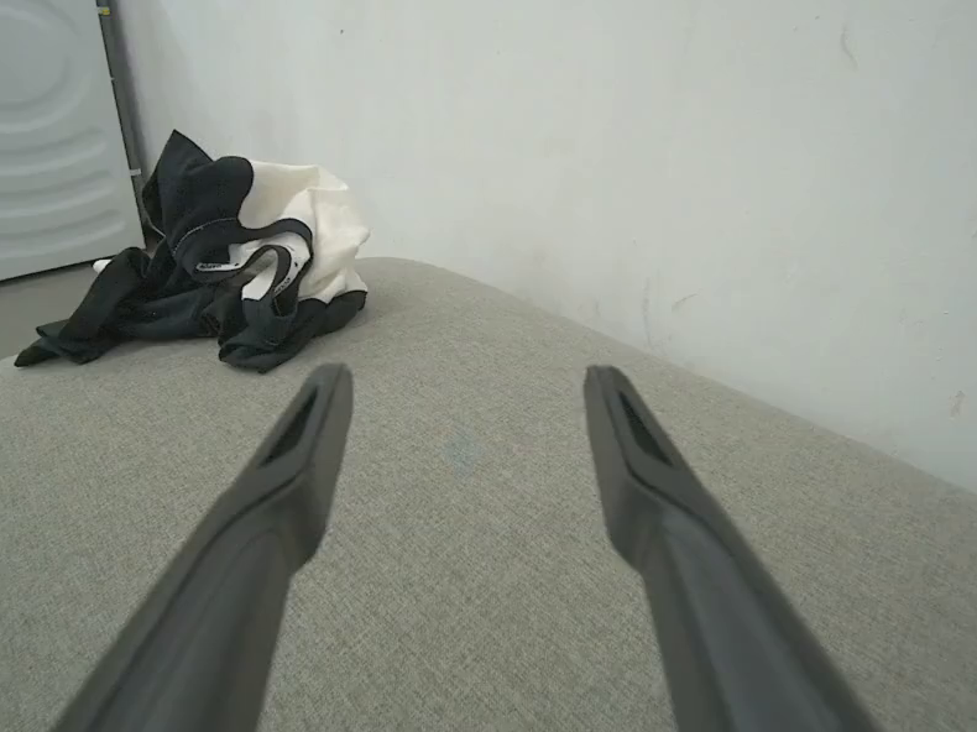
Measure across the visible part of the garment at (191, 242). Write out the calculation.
True size ≈ 14.1 cm
Opposite edges: (190, 336), (194, 143)
Size in pixels = sqrt((194 - 190)^2 + (336 - 143)^2) = 193 px
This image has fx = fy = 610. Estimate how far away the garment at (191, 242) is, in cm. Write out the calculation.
Depth = focal length * true size / size in pixels = 610 * 14.1 / 193 = 44.6 cm
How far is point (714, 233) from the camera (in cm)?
53.8
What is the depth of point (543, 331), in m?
0.496
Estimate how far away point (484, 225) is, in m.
0.750
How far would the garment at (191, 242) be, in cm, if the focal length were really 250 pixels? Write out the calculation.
Depth = focal length * true size / size in pixels = 250 * 14.1 / 193 = 18.3 cm
